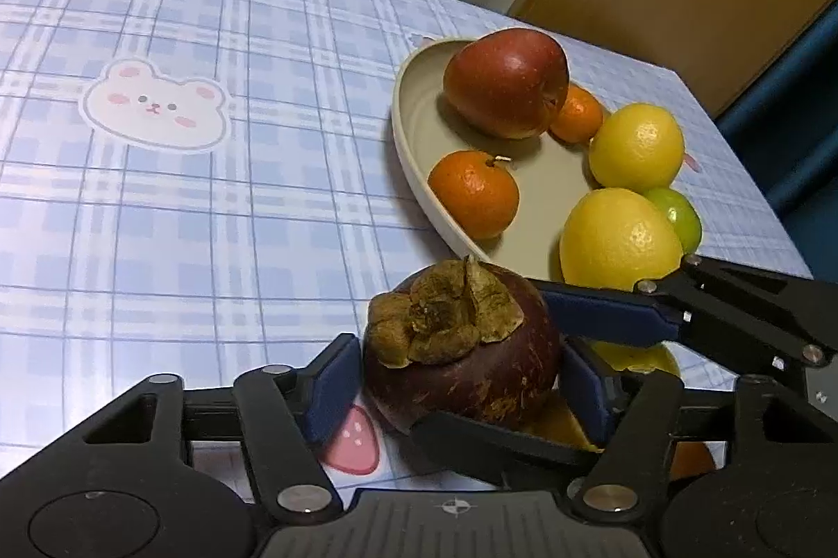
**Question:** How wide does the hand have to open to take the red apple? Answer in a sentence.
**Answer:** In reality, the red apple is 6.1 centimetres wide.

**Question:** I'm trying to figure out if the blue checked tablecloth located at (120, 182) or the dark purple mangosteen is closer to the camera. Which? Answer in a sentence.
**Answer:** Weighing the blue checked tablecloth against the dark purple mangosteen for camera distance, the nearer is the dark purple mangosteen.

**Question:** Checking: how far is the red apple from my camera right now? Answer in a sentence.
**Answer:** The red apple appears at a camera distance of 24.7 centimetres.

